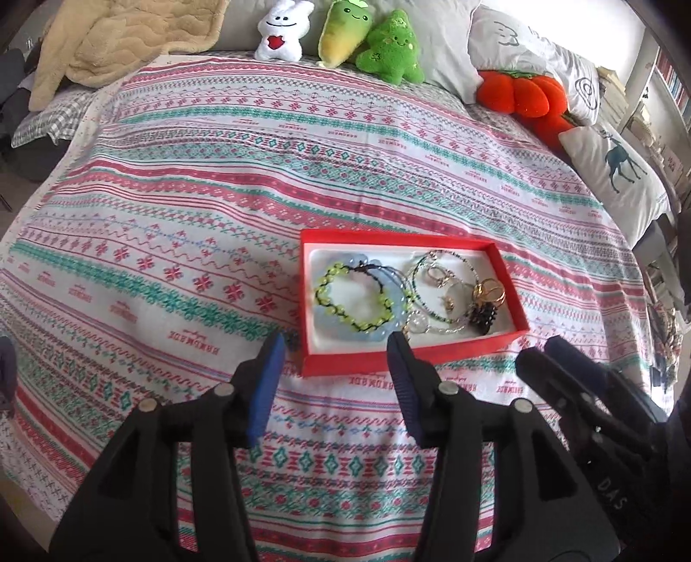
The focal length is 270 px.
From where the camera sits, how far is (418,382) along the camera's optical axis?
79 millimetres

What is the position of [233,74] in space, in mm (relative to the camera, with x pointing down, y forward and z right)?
(-339, 339, -172)

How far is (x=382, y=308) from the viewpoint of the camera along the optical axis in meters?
0.177

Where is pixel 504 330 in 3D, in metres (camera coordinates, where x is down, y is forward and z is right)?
(0.048, 0.183, 0.140)

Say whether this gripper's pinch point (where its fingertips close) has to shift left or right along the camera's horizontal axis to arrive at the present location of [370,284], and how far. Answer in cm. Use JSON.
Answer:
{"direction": "right", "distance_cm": 2.6}

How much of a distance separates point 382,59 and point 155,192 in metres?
0.527

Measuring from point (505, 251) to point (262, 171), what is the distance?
295mm

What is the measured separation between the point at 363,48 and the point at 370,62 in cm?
5.4

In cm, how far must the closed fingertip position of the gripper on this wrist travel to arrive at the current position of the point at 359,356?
2.6

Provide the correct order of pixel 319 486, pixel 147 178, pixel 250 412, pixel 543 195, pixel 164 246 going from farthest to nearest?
pixel 543 195 > pixel 147 178 > pixel 164 246 > pixel 319 486 > pixel 250 412

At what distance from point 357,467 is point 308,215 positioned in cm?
22.6

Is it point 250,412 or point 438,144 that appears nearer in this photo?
point 250,412

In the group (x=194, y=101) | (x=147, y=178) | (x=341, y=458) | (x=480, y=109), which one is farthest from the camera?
(x=480, y=109)

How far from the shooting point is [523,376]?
0.350ft

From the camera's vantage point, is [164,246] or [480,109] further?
[480,109]

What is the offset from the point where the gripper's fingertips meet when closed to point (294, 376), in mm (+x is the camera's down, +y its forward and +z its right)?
(40, 50, -28)

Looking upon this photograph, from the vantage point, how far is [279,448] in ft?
0.483

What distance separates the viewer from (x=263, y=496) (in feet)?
0.393

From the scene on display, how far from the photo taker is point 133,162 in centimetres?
25.2

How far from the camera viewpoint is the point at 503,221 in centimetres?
31.0

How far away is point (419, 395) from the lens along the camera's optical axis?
0.073 metres

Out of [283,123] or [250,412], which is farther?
[283,123]

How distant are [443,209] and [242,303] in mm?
234

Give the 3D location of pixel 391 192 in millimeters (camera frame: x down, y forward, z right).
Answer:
(-87, 277, 63)

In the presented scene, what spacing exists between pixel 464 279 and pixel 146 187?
0.336 meters

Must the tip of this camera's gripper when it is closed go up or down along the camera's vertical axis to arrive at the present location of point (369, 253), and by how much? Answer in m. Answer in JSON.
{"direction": "up", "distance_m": 0.049}

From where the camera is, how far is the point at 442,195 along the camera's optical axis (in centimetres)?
29.6
